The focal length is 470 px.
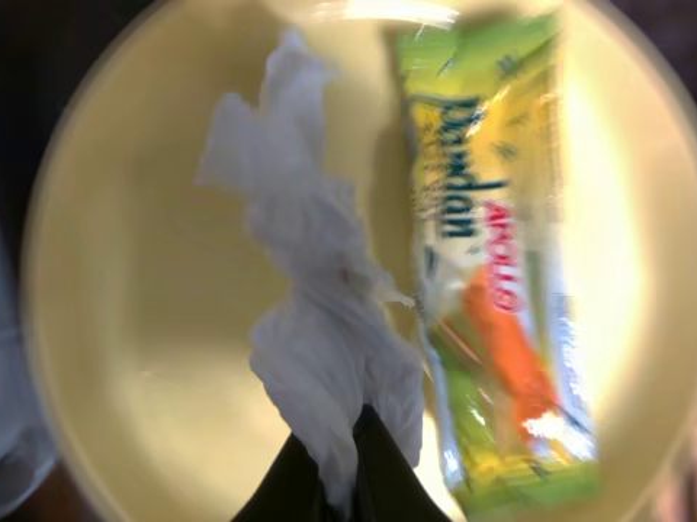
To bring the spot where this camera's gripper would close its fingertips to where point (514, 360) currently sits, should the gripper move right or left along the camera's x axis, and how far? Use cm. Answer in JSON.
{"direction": "right", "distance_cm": 5.0}

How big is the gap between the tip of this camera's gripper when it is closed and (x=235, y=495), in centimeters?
5.8

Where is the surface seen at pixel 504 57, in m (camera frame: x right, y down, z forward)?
(0.043, -0.056, 0.131)

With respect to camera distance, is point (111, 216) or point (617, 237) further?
point (617, 237)

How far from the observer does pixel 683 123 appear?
134 mm

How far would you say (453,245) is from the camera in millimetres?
133

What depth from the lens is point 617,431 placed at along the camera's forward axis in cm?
14.4

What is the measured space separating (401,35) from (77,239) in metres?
0.106

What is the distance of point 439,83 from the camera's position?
0.432 feet

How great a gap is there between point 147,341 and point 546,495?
123 millimetres

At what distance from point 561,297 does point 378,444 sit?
3.40 inches

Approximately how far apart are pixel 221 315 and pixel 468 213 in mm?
77

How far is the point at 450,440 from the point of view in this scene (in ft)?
0.435

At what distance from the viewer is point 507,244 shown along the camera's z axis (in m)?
0.133

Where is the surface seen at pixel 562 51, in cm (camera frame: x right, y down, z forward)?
(6.1, -6.0, 13.6)

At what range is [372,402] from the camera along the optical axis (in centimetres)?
9.4

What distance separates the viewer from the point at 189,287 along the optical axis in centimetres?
13.8

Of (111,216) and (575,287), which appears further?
(575,287)

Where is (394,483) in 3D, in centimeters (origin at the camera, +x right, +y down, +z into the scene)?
(0.6, 2.9, 6.1)

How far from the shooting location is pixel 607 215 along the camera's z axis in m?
0.150

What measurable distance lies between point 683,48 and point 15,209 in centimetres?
21.6

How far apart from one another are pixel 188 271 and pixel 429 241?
2.79 inches

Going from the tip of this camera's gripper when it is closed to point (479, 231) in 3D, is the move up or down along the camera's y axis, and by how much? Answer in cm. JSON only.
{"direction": "up", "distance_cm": 4.2}

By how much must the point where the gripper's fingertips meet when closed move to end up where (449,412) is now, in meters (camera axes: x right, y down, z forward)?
(0.032, 0.008, 0.037)
